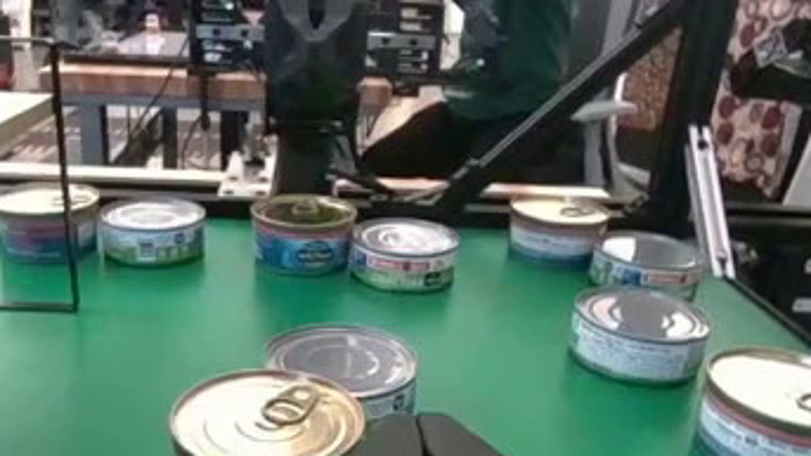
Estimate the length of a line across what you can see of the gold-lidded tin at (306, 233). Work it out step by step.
True size: about 7.4 cm
Edges: (256, 233), (351, 233)
Size in pixels = 351 - 256 = 95 px
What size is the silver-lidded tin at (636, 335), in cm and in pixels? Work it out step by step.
True size: about 7.4 cm
Edges: (574, 327), (702, 345)
Size in pixels = sqrt((702 - 574)^2 + (345 - 327)^2) = 129 px
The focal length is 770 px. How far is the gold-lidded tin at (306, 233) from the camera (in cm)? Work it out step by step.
Distance = focal length * true size / size in pixels = 770 * 7.4 / 95 = 60.0 cm
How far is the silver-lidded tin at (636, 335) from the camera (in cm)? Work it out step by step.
Distance = focal length * true size / size in pixels = 770 * 7.4 / 129 = 44.2 cm
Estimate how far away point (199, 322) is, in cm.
49.1
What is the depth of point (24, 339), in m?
0.458
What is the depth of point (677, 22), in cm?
68.4
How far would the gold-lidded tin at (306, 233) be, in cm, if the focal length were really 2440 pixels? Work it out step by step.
Distance = focal length * true size / size in pixels = 2440 * 7.4 / 95 = 190.1 cm
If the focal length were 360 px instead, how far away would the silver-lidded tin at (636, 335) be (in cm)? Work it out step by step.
Distance = focal length * true size / size in pixels = 360 * 7.4 / 129 = 20.7 cm
